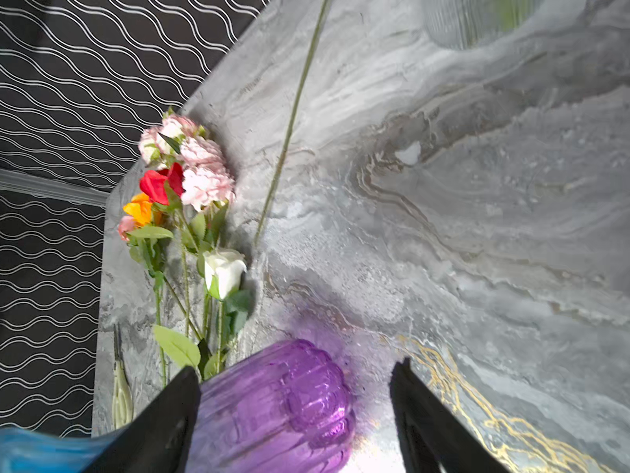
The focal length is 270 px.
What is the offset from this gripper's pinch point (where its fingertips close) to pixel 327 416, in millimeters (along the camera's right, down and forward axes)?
(18, 79, 109)

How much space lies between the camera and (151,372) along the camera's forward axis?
44.6 centimetres

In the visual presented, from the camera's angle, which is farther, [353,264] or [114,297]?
[114,297]

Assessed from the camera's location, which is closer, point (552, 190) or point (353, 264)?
point (552, 190)

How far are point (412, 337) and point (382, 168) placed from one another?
13.6 centimetres

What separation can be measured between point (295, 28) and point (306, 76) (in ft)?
0.250

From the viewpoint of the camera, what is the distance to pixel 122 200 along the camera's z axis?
64.8cm

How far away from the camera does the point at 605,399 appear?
6.16 inches

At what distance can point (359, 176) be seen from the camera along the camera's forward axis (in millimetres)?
257

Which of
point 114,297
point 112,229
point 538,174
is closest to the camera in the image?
point 538,174

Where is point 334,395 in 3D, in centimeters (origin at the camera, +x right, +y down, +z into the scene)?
(1.4, 11.7, 21.3)

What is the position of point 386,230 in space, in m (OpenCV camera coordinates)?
(0.061, -0.005, 0.236)

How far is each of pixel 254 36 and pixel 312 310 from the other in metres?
0.383

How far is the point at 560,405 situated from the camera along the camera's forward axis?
0.165 metres

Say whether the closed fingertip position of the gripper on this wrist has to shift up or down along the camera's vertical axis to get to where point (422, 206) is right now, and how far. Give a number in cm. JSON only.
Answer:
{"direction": "up", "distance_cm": 7.1}

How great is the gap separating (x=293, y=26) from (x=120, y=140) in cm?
52.3

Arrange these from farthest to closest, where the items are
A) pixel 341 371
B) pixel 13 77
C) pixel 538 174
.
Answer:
1. pixel 13 77
2. pixel 341 371
3. pixel 538 174

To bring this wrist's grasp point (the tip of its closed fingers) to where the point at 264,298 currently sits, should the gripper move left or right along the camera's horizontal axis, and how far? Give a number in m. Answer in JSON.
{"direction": "left", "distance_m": 0.052}

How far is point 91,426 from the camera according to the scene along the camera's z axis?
0.584 metres

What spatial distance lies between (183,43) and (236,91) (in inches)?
6.20

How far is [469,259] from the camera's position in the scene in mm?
198

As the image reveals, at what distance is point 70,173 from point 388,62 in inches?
33.47

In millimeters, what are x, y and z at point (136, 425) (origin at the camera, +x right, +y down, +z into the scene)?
(-46, 45, 65)

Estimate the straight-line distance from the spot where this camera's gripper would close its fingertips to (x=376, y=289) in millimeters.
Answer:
152

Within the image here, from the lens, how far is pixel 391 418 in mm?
216

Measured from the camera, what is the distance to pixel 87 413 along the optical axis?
2.053 feet
